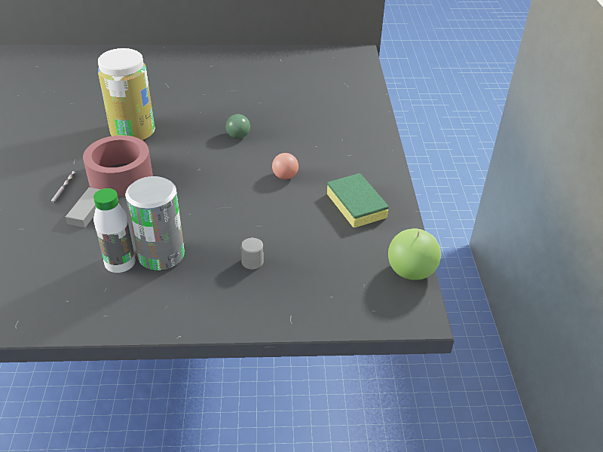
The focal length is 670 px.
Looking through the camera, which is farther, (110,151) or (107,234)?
(110,151)

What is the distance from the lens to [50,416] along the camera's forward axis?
1.475 m

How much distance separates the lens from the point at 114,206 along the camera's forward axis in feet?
2.875

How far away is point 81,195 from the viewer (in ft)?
3.494

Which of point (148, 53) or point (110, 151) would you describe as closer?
point (110, 151)

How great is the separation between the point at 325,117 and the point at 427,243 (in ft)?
1.417

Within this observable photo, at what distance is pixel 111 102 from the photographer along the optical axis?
3.671ft

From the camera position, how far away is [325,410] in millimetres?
1502

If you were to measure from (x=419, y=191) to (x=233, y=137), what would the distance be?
1.036 metres

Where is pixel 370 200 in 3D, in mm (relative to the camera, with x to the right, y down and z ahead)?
(106, -39, 1031)

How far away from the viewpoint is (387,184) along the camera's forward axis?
1101 mm

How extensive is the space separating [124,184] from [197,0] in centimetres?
52.8

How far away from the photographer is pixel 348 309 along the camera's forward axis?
0.897 metres

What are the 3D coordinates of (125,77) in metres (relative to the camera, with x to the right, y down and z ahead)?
(-0.285, -0.241, 1.089)

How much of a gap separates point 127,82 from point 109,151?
0.383 ft

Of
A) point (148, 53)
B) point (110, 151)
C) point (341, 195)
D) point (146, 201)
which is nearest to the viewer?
point (146, 201)

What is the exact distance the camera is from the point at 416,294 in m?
0.921
